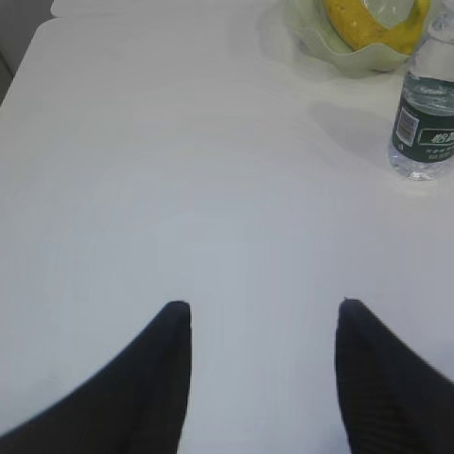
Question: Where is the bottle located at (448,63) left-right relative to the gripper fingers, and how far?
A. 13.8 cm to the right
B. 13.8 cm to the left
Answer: A

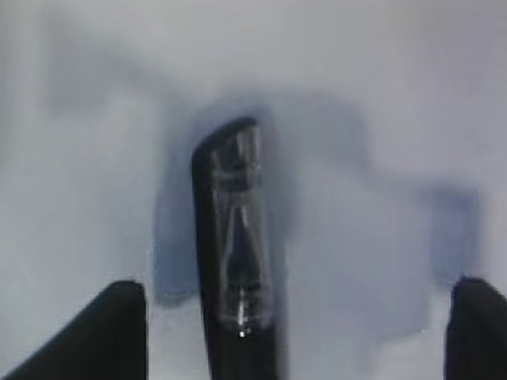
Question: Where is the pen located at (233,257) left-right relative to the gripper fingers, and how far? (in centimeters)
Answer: 1.1 cm to the left

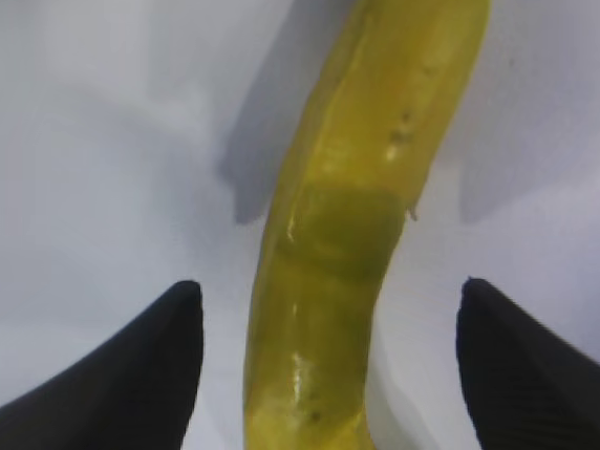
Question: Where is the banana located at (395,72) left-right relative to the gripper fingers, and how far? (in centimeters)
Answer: 1.5 cm to the right

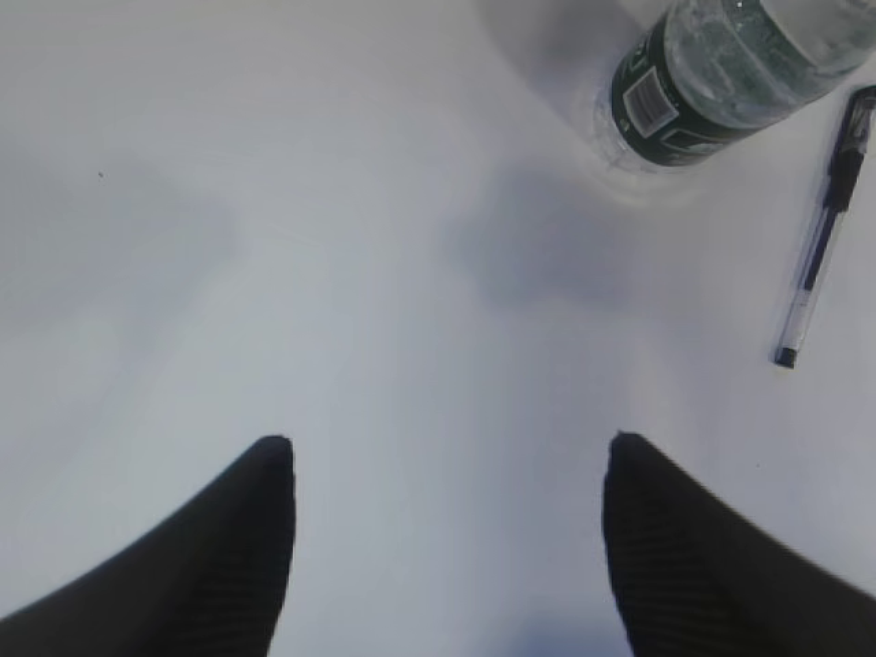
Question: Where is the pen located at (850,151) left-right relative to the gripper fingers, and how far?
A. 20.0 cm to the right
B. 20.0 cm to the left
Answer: A

